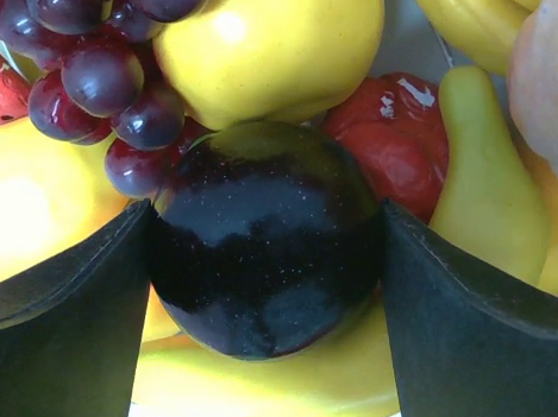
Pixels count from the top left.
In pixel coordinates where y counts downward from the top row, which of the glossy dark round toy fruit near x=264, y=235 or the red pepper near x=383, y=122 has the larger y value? the glossy dark round toy fruit
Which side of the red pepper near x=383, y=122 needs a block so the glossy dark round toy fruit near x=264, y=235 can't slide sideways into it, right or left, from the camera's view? left
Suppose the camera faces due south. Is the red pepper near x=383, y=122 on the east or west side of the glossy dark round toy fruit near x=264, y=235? west
